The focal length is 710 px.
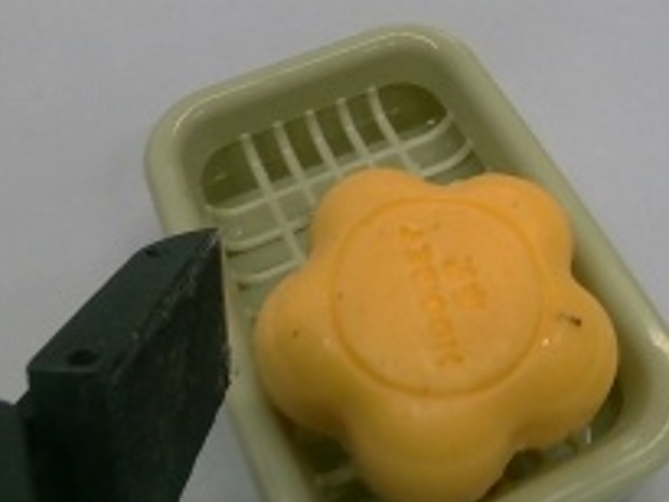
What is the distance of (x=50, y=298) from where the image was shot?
0.186 m

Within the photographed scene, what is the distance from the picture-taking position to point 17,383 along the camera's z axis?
0.577 feet

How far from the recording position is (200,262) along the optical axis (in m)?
0.092

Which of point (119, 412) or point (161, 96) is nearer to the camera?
point (119, 412)

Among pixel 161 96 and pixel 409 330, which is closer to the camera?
pixel 409 330

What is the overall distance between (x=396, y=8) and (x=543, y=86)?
0.179 feet

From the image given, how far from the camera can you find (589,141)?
195 millimetres

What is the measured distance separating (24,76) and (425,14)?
12.6 cm

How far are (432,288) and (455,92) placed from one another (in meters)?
0.071

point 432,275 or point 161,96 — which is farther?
point 161,96

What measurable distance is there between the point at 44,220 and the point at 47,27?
7.4cm

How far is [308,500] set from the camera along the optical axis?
0.127 meters

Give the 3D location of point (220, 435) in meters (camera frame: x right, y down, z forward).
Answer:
(-0.026, 0.042, 0.165)

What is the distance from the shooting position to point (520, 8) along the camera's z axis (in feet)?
0.726

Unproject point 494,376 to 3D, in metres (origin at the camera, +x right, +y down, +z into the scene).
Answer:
(0.026, 0.021, 0.115)

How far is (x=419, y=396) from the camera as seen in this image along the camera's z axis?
0.115m

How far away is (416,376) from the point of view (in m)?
0.115

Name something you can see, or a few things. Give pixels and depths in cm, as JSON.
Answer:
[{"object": "orange flower-shaped soap", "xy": [438, 334], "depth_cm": 11.8}, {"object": "pale green soap dish", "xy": [233, 122], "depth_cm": 17.5}]
